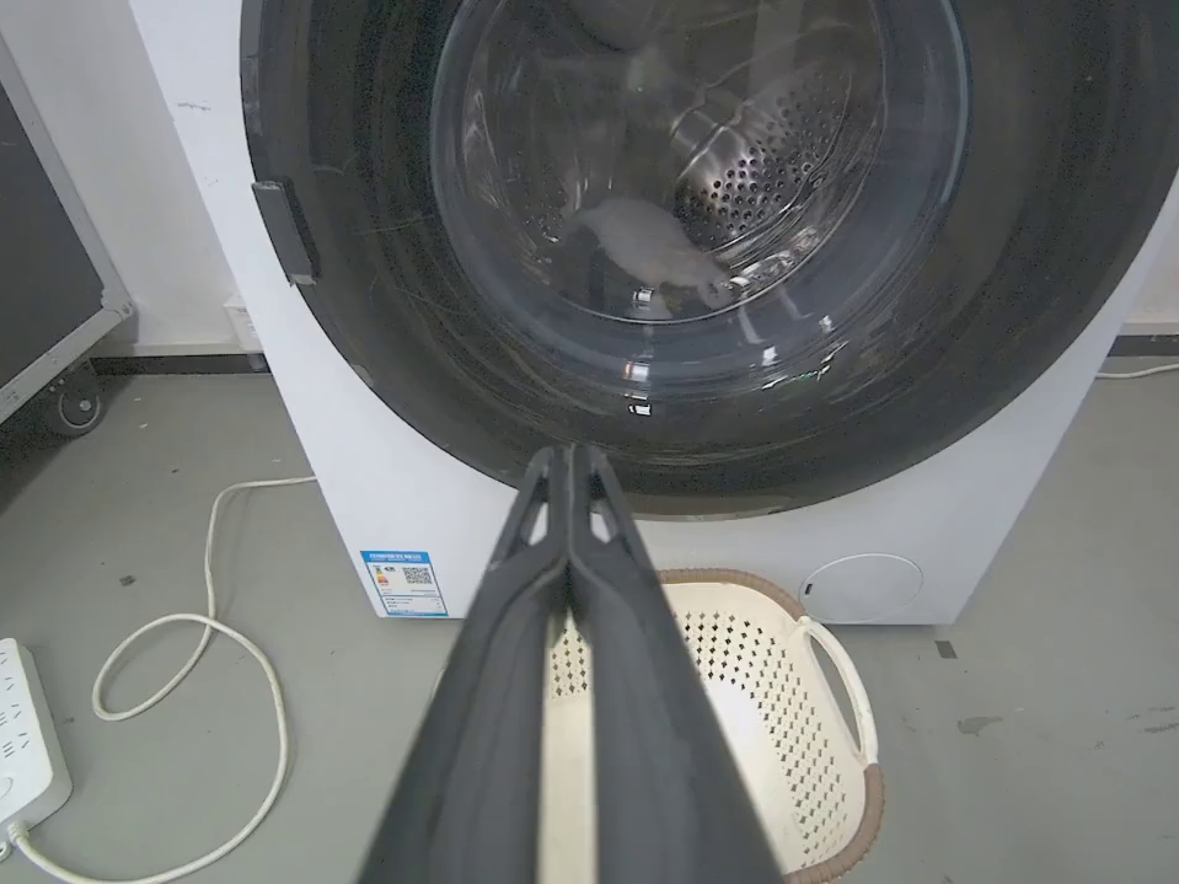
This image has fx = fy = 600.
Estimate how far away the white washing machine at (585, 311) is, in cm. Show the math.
Actual size ≈ 60.3 cm
Edges: (250, 311), (1126, 311)
Size in pixels = 1126 - 250 = 876 px
Distance = focal length × actual size / size in pixels = 600 × 60.3 / 876 = 41.3 cm
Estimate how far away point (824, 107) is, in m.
0.350
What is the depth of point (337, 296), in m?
0.387
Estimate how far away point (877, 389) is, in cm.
38.1
